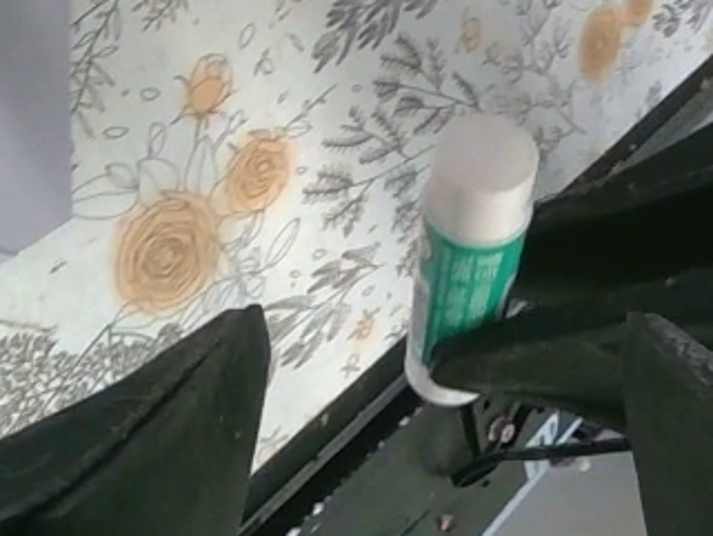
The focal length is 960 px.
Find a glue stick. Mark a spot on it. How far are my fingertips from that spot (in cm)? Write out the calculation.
Where the fingertips would meet: pixel (439, 331), depth: about 14.9 cm
Glue stick: pixel (478, 194), depth: about 15.7 cm
Ahead = object depth - fingertip depth = 15.7 - 14.9 = 0.8 cm
Right of the fingertips: about 0.6 cm
Down from the fingertips: about -2.1 cm
Straight-line distance = sqrt(ahead^2 + right^2 + down^2) = sqrt(0.8^2 + 0.6^2 + (-2.1)^2) = 2.3 cm
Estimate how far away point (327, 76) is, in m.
0.34
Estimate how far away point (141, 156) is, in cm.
29.2
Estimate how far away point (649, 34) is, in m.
0.52
